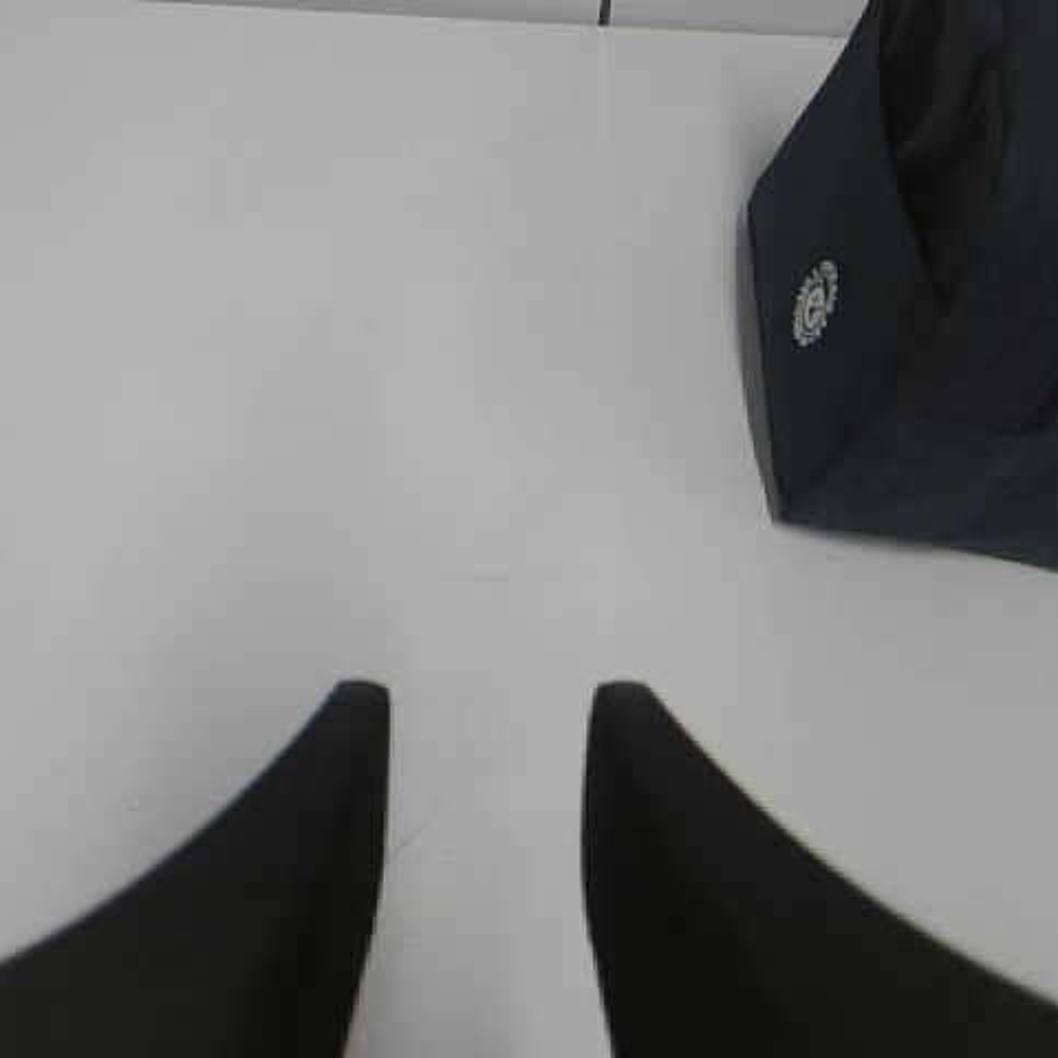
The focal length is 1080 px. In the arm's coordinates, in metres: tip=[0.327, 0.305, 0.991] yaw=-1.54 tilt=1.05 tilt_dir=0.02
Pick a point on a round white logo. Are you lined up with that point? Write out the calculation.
Round white logo: pixel (814, 307)
Going straight down, the gripper lands: below the image
Gap right in the image ≈ 0.140 m
Gap up in the image ≈ 0.297 m
Image right, in the arm's axes = (cos(yaw), sin(yaw)) = (cos(-1.54), sin(-1.54)) = (0.031, -1.000)
Image up, in the arm's axes = (-sin(yaw), cos(yaw)) = (1.000, 0.031)
Move = gap right · image right + gap up · image up = 0.140 · (0.031, -1.000) + 0.297 · (1.000, 0.031) = (0.301, -0.131) m
Goal = tip + move = (0.327, 0.305) + (0.301, -0.131) = (0.628, 0.174) m
Length of the move = √(0.301² + (-0.131)²) = 0.328 m
Lined up (within 0.02 m)? 0.328 ≥ 0.02, so no
